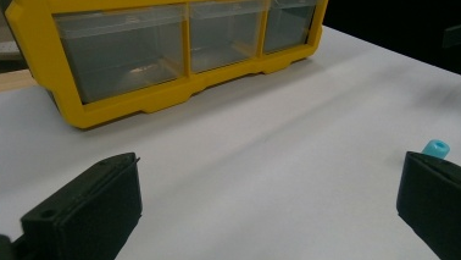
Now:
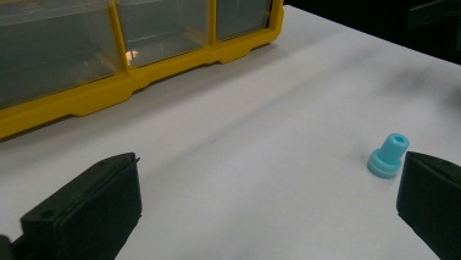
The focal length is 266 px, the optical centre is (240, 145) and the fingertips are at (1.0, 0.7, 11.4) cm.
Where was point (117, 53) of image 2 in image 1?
[182, 59]
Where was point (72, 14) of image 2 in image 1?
[153, 25]
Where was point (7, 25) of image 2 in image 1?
[109, 32]
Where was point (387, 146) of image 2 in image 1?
[429, 151]
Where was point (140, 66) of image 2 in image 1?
[198, 72]
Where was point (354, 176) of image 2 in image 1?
[395, 178]
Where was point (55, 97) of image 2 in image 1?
[130, 94]
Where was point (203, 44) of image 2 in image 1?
[250, 56]
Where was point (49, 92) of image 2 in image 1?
[125, 90]
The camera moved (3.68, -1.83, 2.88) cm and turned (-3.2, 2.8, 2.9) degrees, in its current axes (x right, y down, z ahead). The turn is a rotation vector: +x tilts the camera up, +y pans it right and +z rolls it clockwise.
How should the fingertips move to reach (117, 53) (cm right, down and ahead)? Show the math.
In image 1: (182, 59)
Lens distortion: small
With the camera's turn undone = (182, 59) rotated by (3.2, -2.8, -2.9) degrees = (162, 45)
Disparity in x = 162 − 117 = 45 px
Pixels from centre = 162 − 240 = -78 px
Depth = (focal length × move right − pixels from centre × move ahead) / disparity = (266 × 3.68 − (-78) × 2.88) / 45 = (978.88 − (-224.64)) / 45 = 1203.52 / 45 = 26.7 cm
Right of the camera ≈ -12.5 cm
Down from the camera ≈ -9.4 cm
From the fingertips = (right, down, depth) − fingertips = (-12.5, -9.4, 26.7) − (1.0, 0.7, 11.4) = (-13.5, -10.1, 15.3) cm
Between the fingers? no
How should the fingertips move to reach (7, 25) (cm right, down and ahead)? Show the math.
In image 1: (109, 32)
Lens distortion: small
With the camera's turn undone = (109, 32) rotated by (3.2, -2.8, -2.9) degrees = (82, 18)
Disparity in x = 82 − 7 = 75 px
Pixels from centre = 82 − 240 = -158 px
Depth = (focal length × move right − pixels from centre × move ahead) / disparity = (266 × 3.68 − (-158) × 2.88) / 75 = (978.88 − (-455.04)) / 75 = 1433.92 / 75 = 19.1 cm
Right of the camera ≈ -16.9 cm
Down from the camera ≈ -8.7 cm
From the fingertips = (right, down, depth) − fingertips = (-16.9, -8.7, 19.1) − (1.0, 0.7, 11.4) = (-17.9, -9.4, 7.7) cm
Between the fingers? no
